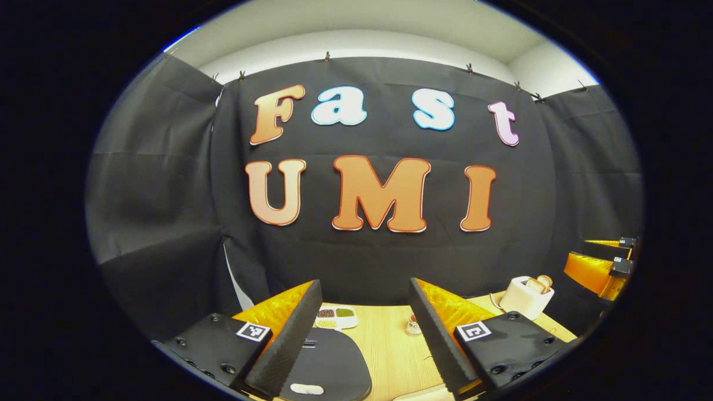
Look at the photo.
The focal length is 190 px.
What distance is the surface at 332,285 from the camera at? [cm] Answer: 72.4
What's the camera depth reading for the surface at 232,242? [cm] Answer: 82.4
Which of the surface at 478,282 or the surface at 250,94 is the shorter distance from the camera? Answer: surface at 478,282
